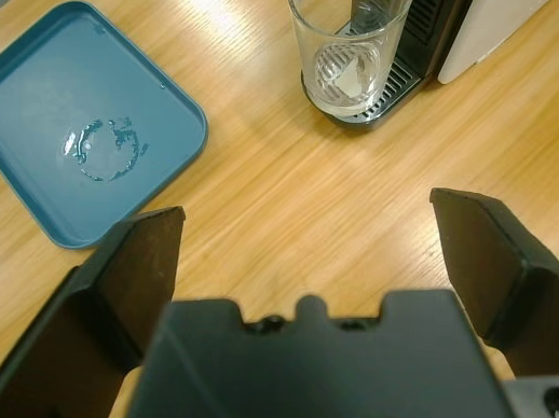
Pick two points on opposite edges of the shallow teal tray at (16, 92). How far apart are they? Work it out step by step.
Actual size ≈ 17.1 cm
Edges: (10, 183), (151, 61)
Size in the image = sqrt((151 - 10)^2 + (183 - 61)^2) = 186 px
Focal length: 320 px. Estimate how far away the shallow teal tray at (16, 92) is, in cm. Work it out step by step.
Distance = focal length * actual size / size in the image = 320 * 17.1 / 186 = 29.4 cm
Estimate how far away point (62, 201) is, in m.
0.287
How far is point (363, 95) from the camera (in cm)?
23.8
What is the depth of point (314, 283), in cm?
25.7
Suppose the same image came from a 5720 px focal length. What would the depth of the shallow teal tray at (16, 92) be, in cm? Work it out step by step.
Distance = focal length * actual size / size in the image = 5720 * 17.1 / 186 = 525.9 cm
